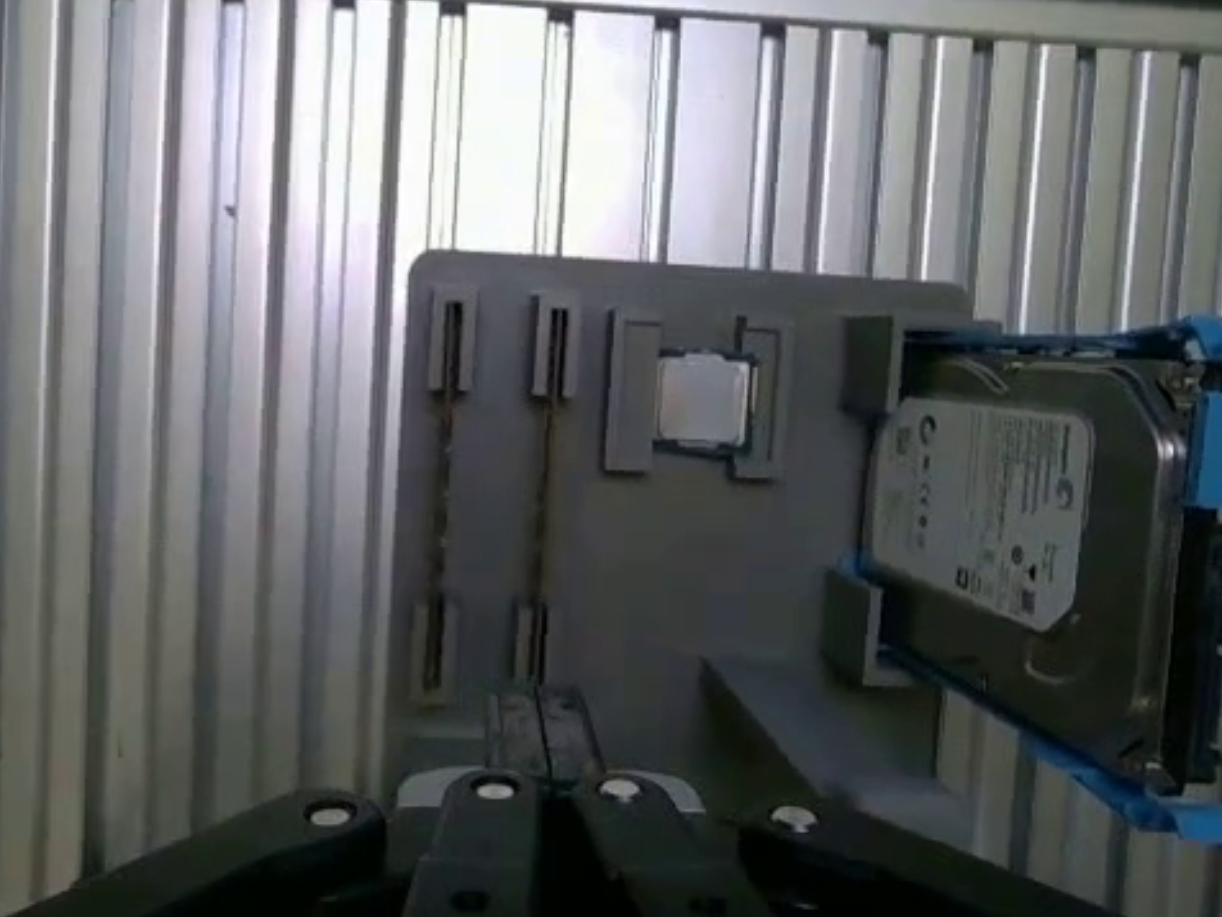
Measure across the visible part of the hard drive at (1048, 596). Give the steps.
Actual size ≈ 10.0 cm
Endpoints: (1037, 730), (1069, 353)
Apparent size = √((1069 - 1037)² + (730 - 353)²) = 378 px
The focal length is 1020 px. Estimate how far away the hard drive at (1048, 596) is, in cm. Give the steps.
Depth = focal length × actual size / apparent size = 1020 × 10.0 / 378 = 27.0 cm
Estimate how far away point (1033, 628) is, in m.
0.27
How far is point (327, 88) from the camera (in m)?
0.37
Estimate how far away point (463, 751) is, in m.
0.37
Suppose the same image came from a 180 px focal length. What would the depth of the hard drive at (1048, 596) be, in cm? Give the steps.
Depth = focal length × actual size / apparent size = 180 × 10.0 / 378 = 4.8 cm
